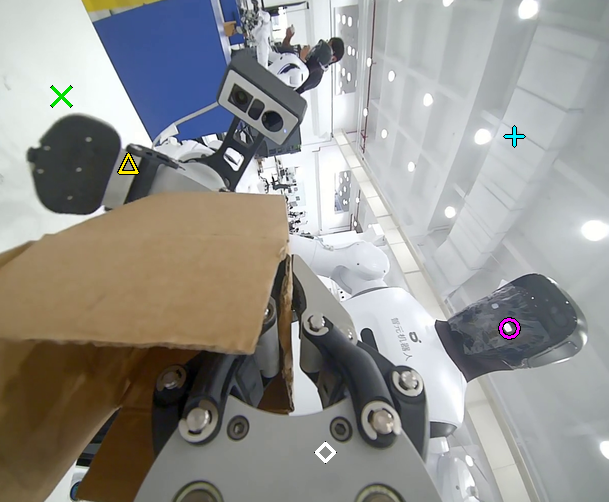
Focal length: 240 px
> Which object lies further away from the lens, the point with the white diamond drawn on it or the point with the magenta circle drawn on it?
The point with the magenta circle drawn on it
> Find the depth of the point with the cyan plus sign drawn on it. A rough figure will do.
124 in
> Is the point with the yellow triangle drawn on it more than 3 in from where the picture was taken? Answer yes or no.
Yes
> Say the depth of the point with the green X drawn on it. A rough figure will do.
14 in
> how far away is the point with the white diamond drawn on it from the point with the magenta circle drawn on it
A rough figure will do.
22 in
